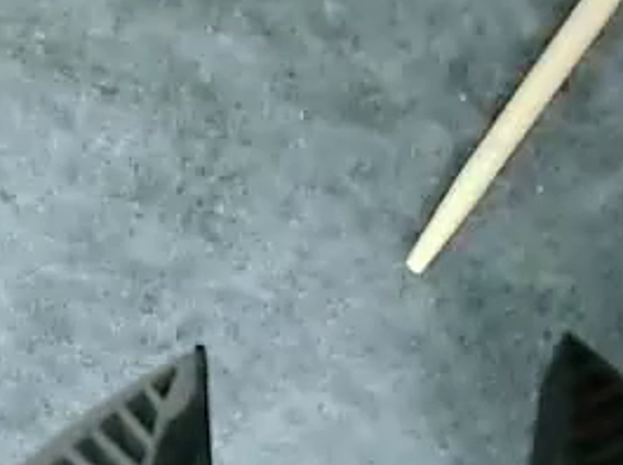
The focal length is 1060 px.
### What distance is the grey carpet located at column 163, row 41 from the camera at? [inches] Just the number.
7.2

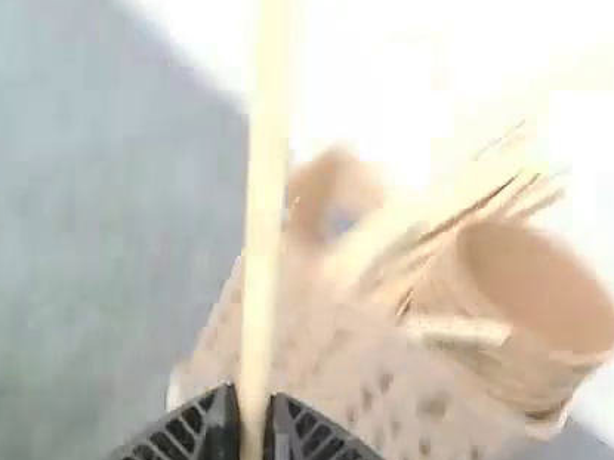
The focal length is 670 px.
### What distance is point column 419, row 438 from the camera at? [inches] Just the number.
10.9

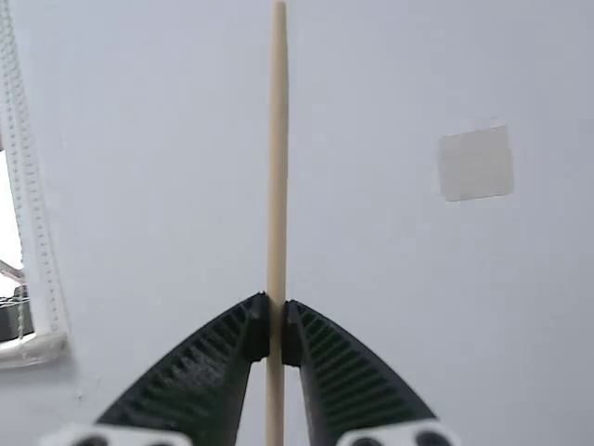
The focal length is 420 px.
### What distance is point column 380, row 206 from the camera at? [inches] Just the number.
16.4

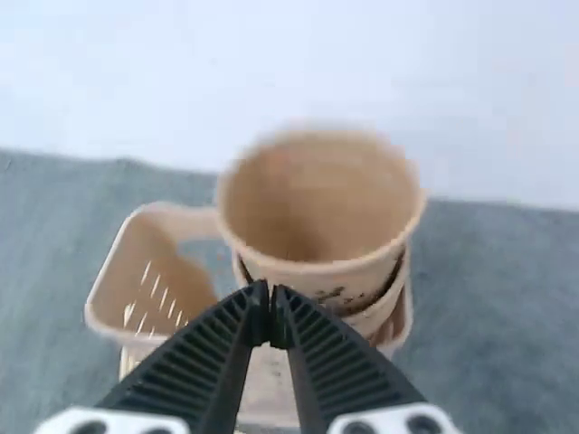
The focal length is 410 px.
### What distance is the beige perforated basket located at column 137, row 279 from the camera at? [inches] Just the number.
8.8

